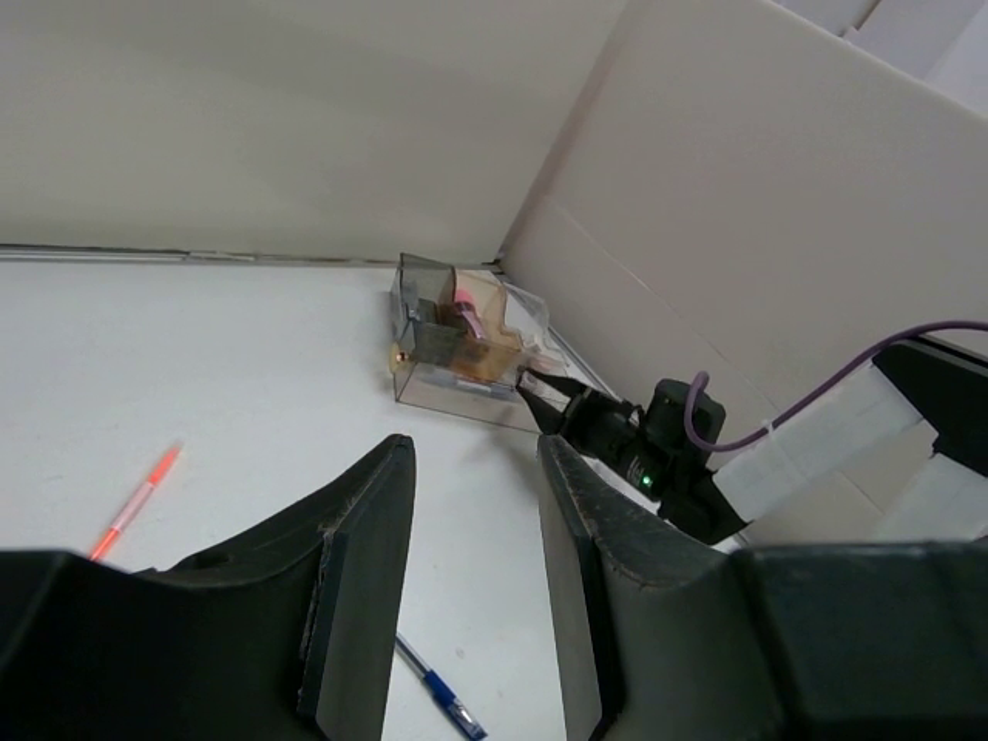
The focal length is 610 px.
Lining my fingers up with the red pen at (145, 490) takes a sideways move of 0.28 metres to the left.
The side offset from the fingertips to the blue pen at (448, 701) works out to 0.03 metres to the left.
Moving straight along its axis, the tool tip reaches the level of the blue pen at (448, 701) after 0.02 metres.
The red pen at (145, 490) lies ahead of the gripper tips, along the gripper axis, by 0.15 metres.
